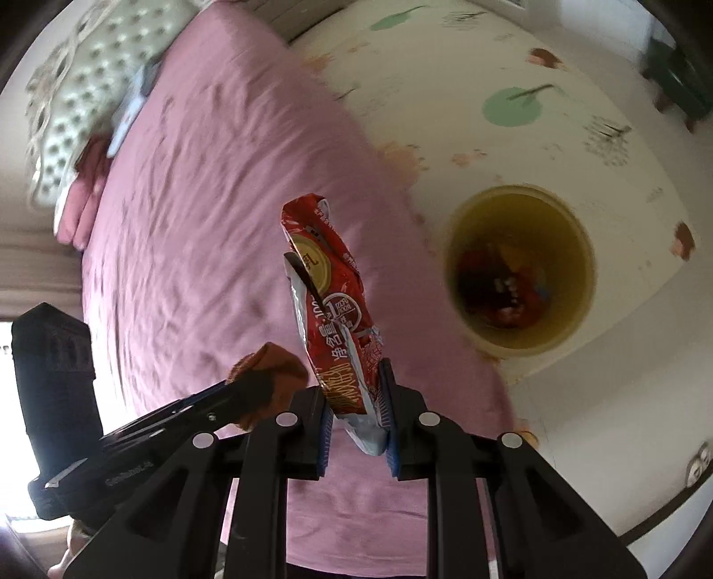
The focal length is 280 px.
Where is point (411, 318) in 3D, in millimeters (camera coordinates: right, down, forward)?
(46, 16, 221)

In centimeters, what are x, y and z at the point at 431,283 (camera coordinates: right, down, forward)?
(7.7, -1.6, 26.8)

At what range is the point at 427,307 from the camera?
23.6 cm

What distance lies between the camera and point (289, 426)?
0.249 feet

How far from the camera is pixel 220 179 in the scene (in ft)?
1.060

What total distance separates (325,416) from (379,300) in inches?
5.66

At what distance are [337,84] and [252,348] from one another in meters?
1.075

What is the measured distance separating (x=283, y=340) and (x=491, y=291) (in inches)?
20.01

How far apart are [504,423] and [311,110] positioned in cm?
46.4

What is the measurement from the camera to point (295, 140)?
0.276 meters

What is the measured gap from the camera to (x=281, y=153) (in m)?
0.278

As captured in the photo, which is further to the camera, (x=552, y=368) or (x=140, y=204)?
(x=552, y=368)

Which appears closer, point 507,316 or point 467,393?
point 467,393

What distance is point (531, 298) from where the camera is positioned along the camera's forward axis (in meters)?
0.534

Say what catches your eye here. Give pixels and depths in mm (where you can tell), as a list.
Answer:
- red snack wrapper [332, 312]: 87 mm
- yellow bin [575, 307]: 357 mm
- bed [200, 201]: 342 mm
- cream floor mat [512, 147]: 593 mm
- tufted headboard [84, 89]
- sock [272, 370]: 139 mm

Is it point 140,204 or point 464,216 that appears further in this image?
point 140,204

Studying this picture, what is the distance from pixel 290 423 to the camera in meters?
0.077

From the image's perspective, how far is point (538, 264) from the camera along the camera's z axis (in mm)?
535
